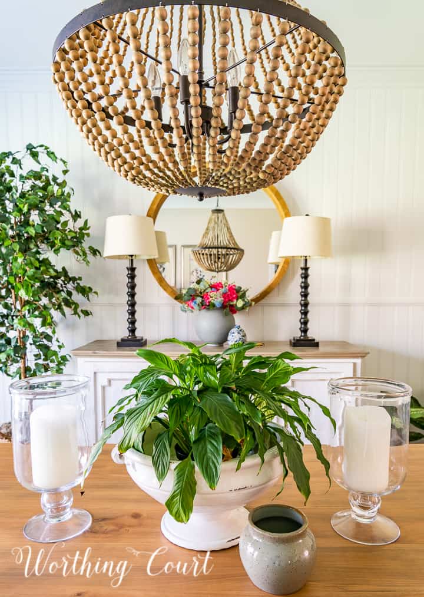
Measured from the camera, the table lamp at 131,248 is 2.42 metres away.
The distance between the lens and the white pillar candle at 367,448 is 0.92 metres.
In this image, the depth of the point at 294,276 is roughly 2.77 metres.
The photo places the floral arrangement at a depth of 2.50 metres.
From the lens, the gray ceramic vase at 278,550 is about 0.77 metres away.
